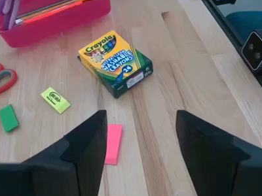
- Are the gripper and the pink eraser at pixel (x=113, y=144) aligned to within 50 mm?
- No
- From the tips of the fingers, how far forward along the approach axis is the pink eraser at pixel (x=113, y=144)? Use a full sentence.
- Only counting the approach direction, the pink eraser at pixel (x=113, y=144) is forward of the fingertip plane by 123 mm.
